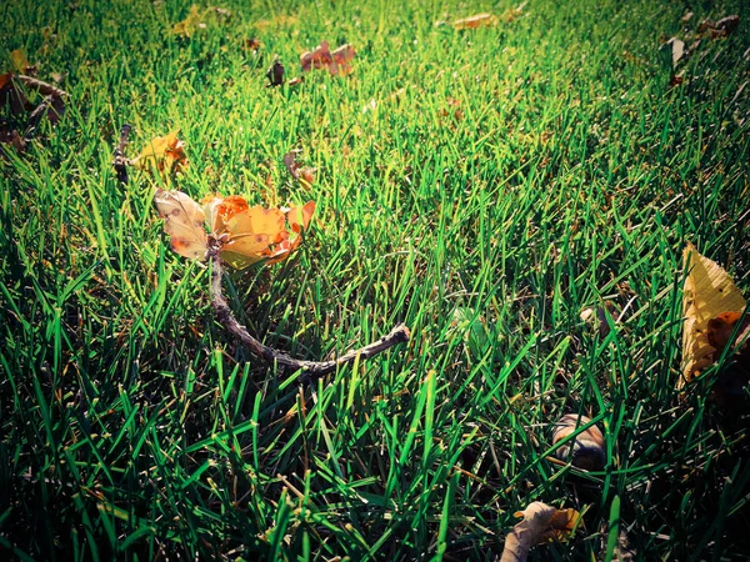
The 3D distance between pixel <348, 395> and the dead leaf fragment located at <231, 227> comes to 0.108 meters.
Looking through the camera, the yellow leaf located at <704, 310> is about 0.284 meters away.
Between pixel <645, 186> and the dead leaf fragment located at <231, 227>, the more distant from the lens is pixel <645, 186>.
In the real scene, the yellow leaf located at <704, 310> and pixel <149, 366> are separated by 0.248 meters, point to point.
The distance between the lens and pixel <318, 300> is 0.319 meters.
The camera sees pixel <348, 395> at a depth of 0.280 meters.
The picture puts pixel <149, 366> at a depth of 0.296 meters.
